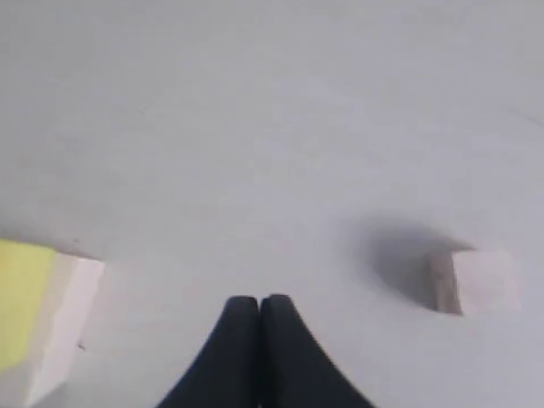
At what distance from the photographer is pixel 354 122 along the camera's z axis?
0.402 metres

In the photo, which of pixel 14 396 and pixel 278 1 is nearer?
pixel 14 396

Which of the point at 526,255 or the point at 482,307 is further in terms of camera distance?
the point at 526,255

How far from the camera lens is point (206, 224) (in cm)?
38.2

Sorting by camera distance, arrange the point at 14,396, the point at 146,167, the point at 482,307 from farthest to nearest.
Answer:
the point at 146,167
the point at 482,307
the point at 14,396

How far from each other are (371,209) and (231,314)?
11.80 inches

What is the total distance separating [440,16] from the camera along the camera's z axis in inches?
16.56

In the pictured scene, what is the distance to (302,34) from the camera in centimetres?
40.8

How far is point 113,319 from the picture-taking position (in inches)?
14.49

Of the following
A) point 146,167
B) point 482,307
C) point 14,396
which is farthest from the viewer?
point 146,167

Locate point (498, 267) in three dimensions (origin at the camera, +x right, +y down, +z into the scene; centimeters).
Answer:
(14.0, 3.9, 35.4)

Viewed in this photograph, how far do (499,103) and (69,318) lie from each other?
0.329 meters

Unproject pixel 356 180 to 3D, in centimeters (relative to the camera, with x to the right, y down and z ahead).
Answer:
(6.0, -1.7, 39.7)

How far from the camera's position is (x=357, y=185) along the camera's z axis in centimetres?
39.6

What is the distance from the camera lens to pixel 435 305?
1.276 ft

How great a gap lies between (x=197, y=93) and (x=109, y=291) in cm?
14.9

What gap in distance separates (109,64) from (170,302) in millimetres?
172

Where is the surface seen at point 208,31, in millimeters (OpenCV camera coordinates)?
(-46, -126, 401)

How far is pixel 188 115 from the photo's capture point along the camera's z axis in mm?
391

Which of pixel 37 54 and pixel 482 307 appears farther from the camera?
pixel 37 54

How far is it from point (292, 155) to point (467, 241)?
0.137 meters

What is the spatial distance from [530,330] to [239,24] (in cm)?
29.7

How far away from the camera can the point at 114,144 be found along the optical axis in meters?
0.383
